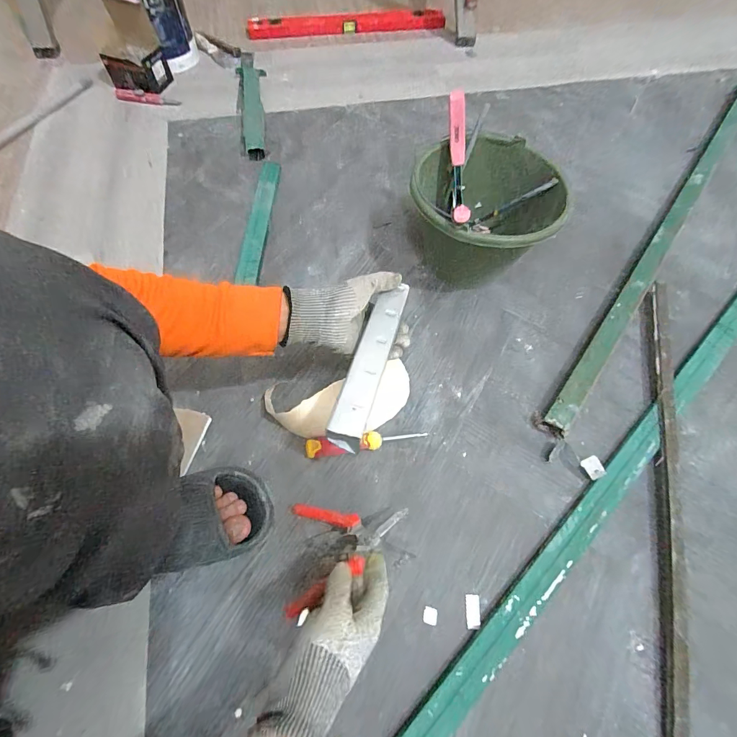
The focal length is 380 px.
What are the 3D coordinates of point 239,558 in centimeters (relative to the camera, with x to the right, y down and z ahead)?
(-17.0, 25.0, 49.5)

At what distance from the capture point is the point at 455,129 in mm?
607

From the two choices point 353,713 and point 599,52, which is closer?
point 353,713

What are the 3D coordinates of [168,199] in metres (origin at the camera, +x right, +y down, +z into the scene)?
(-0.424, -0.358, 0.797)

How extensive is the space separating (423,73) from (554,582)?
1234mm

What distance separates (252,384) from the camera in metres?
0.613

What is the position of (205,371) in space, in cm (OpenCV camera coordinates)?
(-26.8, 0.5, 61.9)

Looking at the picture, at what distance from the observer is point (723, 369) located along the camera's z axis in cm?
63.7

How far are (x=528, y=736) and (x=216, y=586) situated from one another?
408 mm

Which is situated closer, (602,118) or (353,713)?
(353,713)

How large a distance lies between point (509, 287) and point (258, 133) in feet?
2.249

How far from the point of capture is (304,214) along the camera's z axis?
30.90 inches

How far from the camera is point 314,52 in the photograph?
1.057 metres

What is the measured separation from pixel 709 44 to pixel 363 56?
1034 mm

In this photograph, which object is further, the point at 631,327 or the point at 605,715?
the point at 631,327

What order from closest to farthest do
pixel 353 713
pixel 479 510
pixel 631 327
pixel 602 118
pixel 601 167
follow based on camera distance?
pixel 353 713, pixel 479 510, pixel 631 327, pixel 601 167, pixel 602 118

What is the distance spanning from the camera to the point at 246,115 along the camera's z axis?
0.914 m

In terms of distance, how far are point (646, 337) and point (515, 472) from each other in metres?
0.356

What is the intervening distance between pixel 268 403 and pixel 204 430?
0.105 metres

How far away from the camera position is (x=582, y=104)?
103.1 centimetres

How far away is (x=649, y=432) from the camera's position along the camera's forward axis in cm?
57.3

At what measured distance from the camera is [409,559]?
50.6 centimetres

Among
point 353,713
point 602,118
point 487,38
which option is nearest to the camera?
point 353,713
